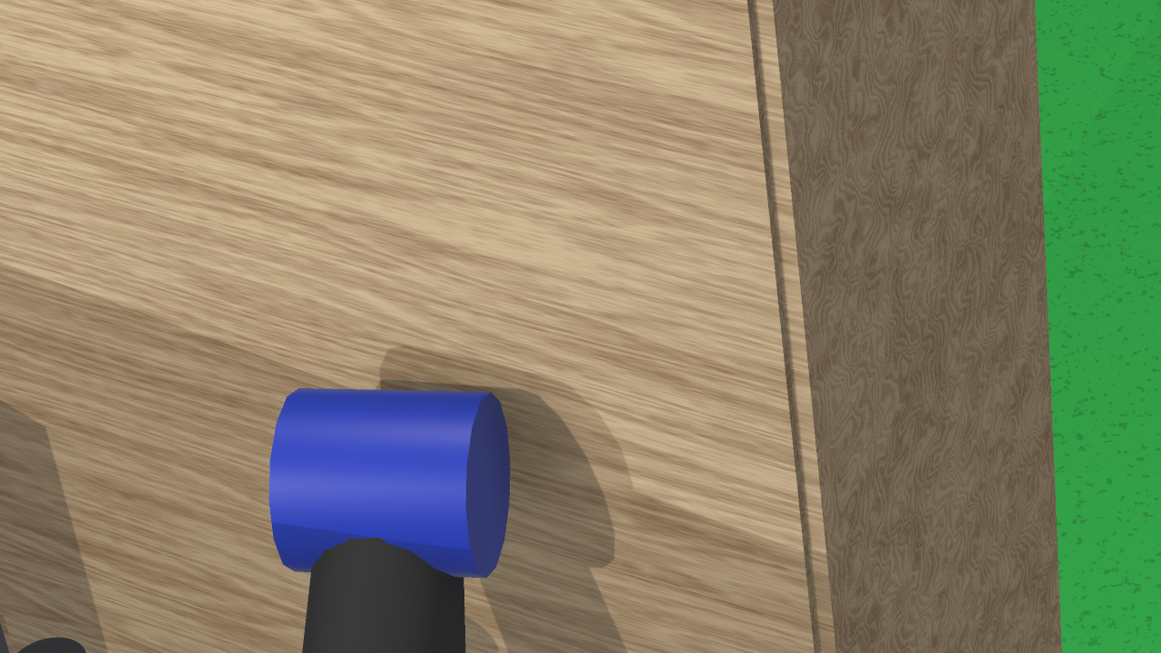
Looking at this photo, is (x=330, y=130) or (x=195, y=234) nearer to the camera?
(x=330, y=130)

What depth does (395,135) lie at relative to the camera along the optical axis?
126.9 cm

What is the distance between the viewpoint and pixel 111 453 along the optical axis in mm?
1498

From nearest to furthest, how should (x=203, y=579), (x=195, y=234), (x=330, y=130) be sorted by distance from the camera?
(x=330, y=130), (x=195, y=234), (x=203, y=579)

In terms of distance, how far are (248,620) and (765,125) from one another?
0.463 metres

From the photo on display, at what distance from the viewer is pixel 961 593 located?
141.7 cm

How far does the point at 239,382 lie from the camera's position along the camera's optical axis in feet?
4.640

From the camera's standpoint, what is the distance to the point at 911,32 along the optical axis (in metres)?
1.235

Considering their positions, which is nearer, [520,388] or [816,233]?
[816,233]

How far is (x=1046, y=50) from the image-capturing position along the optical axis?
3.399 metres

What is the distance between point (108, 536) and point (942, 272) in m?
0.445

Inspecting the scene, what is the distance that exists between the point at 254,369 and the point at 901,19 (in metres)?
0.341

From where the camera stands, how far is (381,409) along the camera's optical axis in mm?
1292

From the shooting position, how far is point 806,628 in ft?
4.294

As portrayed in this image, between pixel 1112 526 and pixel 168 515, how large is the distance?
4.757 feet

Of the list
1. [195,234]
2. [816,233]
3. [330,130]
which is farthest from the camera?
[195,234]

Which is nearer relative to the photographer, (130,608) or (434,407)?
(434,407)

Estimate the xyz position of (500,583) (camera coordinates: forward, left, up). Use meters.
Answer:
(1.399, 0.034, -0.109)

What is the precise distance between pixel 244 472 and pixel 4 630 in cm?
25.5

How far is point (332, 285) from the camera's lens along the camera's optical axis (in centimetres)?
134.2

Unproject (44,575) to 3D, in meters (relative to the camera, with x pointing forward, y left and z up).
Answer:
(1.588, 0.259, -0.120)

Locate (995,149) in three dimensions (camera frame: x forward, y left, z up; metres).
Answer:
(1.332, -0.168, 0.072)

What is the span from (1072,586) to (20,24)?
157.2cm
